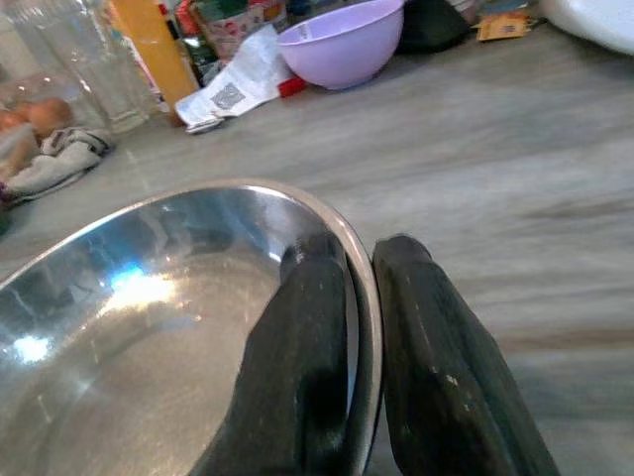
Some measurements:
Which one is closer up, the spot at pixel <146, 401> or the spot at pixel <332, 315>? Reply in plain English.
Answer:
The spot at pixel <332, 315> is closer to the camera.
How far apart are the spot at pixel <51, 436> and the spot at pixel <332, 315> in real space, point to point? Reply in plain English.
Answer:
Straight line: 13.7cm.
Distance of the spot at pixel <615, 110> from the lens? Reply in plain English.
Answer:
Roughly 24.6cm.
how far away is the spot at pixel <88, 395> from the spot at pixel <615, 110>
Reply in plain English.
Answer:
Approximately 31.6cm.
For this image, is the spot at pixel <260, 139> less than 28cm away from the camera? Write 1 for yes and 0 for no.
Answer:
0
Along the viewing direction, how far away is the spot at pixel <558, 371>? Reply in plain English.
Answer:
Depth: 12.9cm.
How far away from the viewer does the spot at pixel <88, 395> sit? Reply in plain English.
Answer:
Close to 15.4cm.
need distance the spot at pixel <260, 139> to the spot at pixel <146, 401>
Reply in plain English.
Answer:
Approximately 28.7cm.
